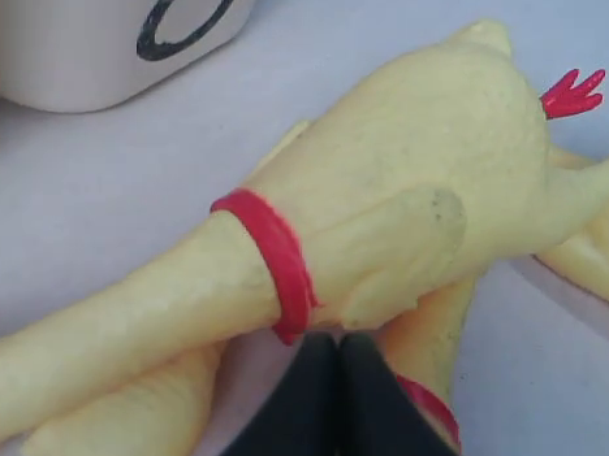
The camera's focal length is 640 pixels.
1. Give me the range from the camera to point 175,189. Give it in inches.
Somewhere near 11.3 in.
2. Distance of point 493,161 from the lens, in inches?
Point 493,161 sits about 8.0 in away.
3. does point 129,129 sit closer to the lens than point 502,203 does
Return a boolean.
false
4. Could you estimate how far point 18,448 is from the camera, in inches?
It's 8.4 in away.
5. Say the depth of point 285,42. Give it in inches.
Point 285,42 sits about 14.5 in away.
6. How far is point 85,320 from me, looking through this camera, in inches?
It's roughly 7.1 in from the lens.
